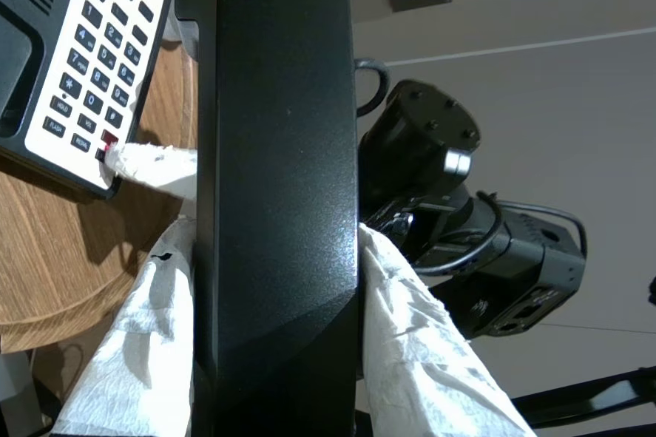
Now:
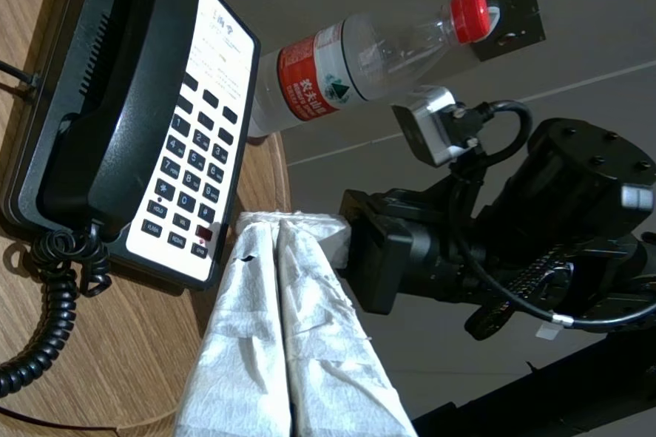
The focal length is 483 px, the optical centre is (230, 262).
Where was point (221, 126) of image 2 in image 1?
[135, 23]
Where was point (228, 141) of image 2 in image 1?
[142, 41]
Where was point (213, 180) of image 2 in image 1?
[123, 82]
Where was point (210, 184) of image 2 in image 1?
[119, 86]
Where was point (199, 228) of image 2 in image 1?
[105, 133]
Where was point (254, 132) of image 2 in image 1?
[169, 35]
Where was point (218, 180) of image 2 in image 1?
[128, 82]
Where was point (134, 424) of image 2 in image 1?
[14, 321]
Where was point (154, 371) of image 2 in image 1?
[39, 271]
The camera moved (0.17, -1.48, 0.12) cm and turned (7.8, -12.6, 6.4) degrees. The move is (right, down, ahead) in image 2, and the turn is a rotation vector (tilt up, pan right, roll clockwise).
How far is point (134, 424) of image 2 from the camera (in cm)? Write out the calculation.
Match in image 1: (14, 321)
Lens distortion: small
With the camera's turn undone = (14, 321) rotated by (-7.8, 12.6, -6.4) degrees = (139, 400)
Disparity in y = 400 - 424 = -24 px
Pixels from centre = 400 - 262 = 138 px
Depth = (focal length · move down - pixels from centre · move ahead) / disparity = (483 · (-1.48) - 138 · 0.12) / (-24) = (-714.84 - 16.56) / (-24) = -731.4 / (-24) = 30.5 cm
